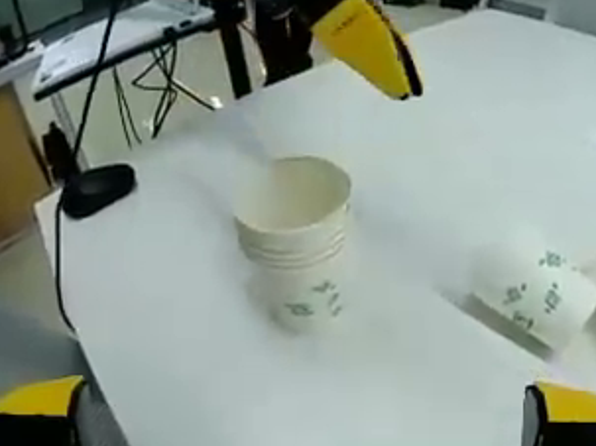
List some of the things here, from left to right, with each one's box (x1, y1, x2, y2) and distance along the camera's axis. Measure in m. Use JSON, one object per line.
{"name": "black computer mouse", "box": [59, 163, 136, 220], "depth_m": 0.439}
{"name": "white paper cup", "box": [234, 157, 352, 265], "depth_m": 0.259}
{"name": "white paper cup", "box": [254, 248, 348, 332], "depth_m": 0.257}

